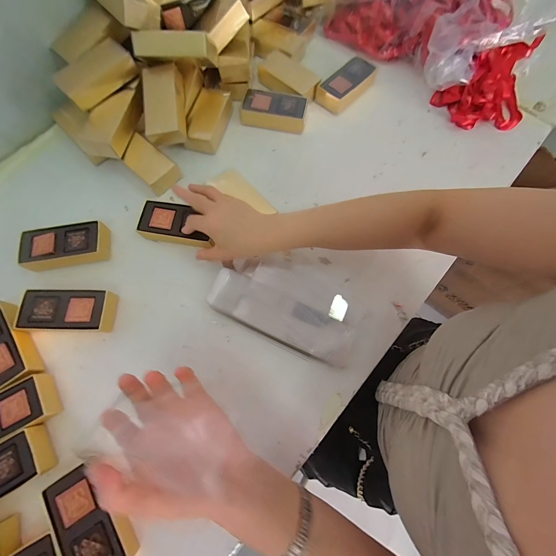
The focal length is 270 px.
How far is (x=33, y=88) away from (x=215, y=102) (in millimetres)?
297

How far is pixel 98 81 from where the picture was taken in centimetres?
43.5

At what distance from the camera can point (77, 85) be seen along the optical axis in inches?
16.71

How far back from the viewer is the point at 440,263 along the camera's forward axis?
1.362 ft

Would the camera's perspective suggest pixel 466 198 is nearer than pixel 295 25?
Yes

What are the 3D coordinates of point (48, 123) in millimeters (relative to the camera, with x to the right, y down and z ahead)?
(-415, -279, 494)

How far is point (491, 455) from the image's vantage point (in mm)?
186

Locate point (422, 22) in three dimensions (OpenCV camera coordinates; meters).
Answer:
(0.274, -0.483, 0.517)

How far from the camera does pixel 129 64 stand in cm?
43.7

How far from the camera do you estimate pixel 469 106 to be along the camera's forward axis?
50.1cm

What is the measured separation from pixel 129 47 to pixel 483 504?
66.6 cm

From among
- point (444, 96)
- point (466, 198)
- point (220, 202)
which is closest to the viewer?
point (466, 198)

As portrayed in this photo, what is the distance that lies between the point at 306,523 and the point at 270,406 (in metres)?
0.130

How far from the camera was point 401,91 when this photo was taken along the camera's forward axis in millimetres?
533

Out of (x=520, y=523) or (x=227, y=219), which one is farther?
(x=227, y=219)

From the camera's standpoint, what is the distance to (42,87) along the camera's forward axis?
0.461 m

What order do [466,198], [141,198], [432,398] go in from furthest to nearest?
[141,198]
[466,198]
[432,398]

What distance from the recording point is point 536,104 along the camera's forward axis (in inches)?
20.45

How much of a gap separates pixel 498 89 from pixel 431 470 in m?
0.646

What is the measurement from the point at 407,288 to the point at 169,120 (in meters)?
0.459

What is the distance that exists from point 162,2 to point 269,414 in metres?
0.657

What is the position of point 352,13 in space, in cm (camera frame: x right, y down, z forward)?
(14.6, -52.3, 53.9)
